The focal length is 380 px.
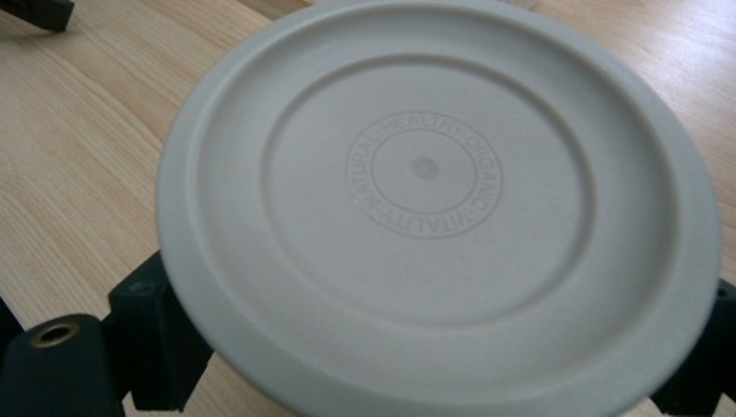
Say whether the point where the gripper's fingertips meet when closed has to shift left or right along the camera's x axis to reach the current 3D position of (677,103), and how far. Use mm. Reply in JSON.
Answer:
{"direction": "right", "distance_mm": 165}

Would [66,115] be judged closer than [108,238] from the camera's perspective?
No

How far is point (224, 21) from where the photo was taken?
0.809 ft

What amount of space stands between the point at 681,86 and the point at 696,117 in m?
0.026

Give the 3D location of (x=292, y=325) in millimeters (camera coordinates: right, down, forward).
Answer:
(-12, 19, 62)

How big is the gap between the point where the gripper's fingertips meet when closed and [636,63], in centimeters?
21.7

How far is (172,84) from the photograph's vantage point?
21.4 cm

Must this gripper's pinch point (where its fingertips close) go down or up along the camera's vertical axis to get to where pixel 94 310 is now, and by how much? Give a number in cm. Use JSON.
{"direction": "down", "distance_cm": 3.3}

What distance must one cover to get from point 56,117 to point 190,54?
7.9 centimetres

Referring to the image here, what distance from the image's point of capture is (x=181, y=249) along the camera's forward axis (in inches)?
2.57

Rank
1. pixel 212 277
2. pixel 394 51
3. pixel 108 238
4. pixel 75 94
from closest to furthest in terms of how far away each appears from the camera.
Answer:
pixel 212 277 < pixel 394 51 < pixel 108 238 < pixel 75 94

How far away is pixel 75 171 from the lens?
181 mm

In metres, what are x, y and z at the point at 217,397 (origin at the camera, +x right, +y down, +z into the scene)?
(-0.052, 0.066, 0.130)

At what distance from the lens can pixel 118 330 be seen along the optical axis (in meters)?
0.066

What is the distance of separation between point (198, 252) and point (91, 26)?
0.867 feet

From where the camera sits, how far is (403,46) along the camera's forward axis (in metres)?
0.091

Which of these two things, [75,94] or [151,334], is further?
[75,94]

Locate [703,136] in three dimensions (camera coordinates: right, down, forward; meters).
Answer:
(0.176, -0.038, 0.196)

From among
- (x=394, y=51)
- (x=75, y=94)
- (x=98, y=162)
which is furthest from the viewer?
(x=75, y=94)

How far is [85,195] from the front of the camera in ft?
0.568

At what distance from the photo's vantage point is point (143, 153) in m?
0.187

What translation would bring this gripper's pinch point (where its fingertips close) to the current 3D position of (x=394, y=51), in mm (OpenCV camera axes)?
(-2, -44, -22)

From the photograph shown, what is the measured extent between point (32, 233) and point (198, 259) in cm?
15.2

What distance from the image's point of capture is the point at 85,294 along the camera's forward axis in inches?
5.85

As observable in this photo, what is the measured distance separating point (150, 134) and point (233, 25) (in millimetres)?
100
